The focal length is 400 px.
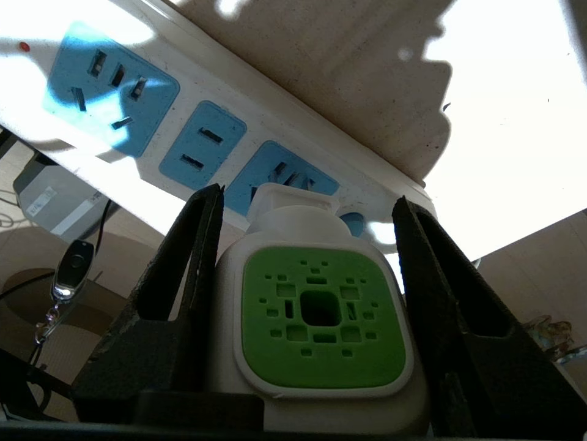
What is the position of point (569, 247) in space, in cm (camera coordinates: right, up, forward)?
(89.9, -8.9, 130.7)

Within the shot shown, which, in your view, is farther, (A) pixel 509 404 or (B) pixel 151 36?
(B) pixel 151 36

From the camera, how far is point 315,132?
16.2cm

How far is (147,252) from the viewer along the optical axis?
1.323 metres

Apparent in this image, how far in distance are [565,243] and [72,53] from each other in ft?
4.939

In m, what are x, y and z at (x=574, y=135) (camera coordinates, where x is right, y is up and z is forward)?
(0.125, 0.038, 0.179)

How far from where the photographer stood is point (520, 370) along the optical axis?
71 mm

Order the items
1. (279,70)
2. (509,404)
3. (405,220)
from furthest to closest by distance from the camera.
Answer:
(279,70), (405,220), (509,404)

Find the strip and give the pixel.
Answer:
(141, 116)

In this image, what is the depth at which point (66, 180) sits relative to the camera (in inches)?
31.60

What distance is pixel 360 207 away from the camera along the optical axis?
175 mm

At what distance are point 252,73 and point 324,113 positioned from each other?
0.036 meters

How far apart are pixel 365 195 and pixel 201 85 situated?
0.081 m

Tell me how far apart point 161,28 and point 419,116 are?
4.30 inches

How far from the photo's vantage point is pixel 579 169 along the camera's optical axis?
18.9 centimetres

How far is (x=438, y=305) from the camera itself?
8.7 cm

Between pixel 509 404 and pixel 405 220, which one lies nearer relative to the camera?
pixel 509 404

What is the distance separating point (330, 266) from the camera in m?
0.090
